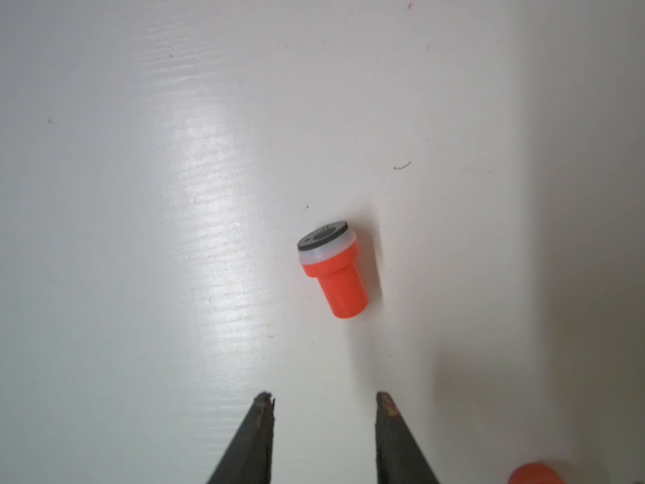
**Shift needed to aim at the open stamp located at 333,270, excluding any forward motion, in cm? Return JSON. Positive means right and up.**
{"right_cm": 0.3, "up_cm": 2.9}

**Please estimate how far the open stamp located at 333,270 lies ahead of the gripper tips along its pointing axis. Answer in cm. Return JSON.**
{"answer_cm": 3.9}

